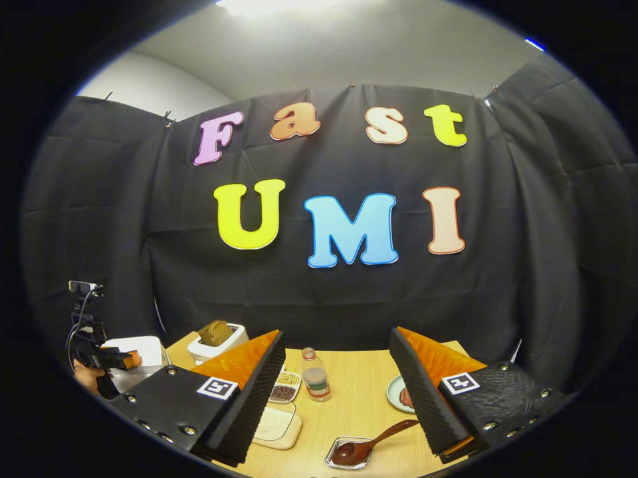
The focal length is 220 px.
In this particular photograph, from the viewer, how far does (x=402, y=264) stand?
80.5 cm

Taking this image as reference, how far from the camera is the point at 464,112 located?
79.8 cm

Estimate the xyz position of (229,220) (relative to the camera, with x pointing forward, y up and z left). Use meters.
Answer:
(0.894, 0.093, 0.401)

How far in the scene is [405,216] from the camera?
0.814 meters

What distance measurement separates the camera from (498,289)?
2.289 feet

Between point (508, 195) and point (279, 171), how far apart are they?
1116mm

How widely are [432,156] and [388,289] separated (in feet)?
2.323

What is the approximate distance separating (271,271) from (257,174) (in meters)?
0.497

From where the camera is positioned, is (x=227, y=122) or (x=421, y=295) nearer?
(x=421, y=295)

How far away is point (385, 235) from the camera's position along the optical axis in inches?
32.28

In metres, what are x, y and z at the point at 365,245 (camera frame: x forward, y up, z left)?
(0.837, -0.032, -0.184)

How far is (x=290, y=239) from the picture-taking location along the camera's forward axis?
0.881 m

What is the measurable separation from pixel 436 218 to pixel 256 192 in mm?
783

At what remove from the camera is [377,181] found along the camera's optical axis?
2.760ft

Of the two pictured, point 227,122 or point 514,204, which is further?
point 227,122

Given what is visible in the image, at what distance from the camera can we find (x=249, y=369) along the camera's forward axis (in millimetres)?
86

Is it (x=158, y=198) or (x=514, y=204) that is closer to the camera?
(x=514, y=204)

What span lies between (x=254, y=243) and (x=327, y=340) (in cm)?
58.2

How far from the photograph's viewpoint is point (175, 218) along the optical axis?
34.43 inches

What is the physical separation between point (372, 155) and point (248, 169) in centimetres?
56.4

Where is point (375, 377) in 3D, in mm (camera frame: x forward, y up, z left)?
(515, -490, -167)
